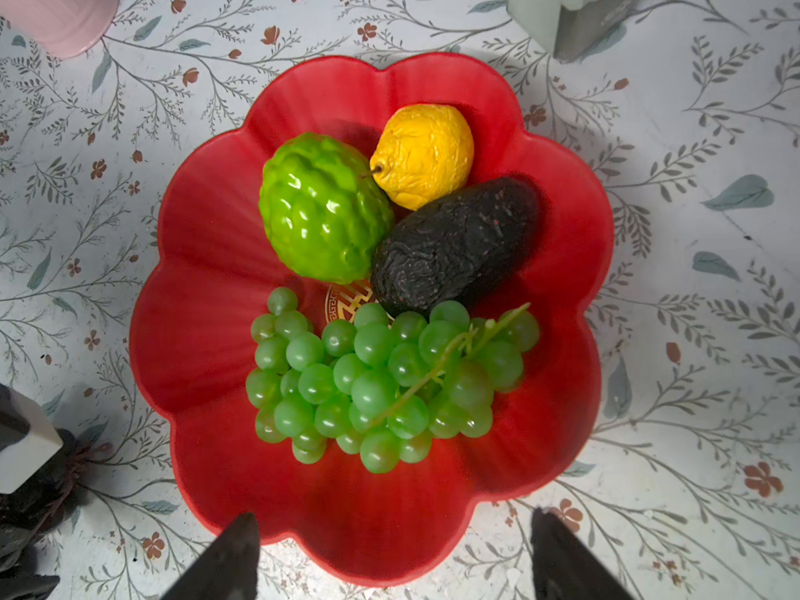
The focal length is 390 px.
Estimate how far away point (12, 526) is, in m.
0.223
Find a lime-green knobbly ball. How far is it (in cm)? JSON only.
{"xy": [322, 206], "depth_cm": 18.8}
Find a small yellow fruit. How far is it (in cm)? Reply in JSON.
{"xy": [424, 154], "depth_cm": 18.9}
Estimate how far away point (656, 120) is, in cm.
22.4
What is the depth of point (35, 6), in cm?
31.4
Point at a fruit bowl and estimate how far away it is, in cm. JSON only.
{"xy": [198, 311], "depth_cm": 24.1}
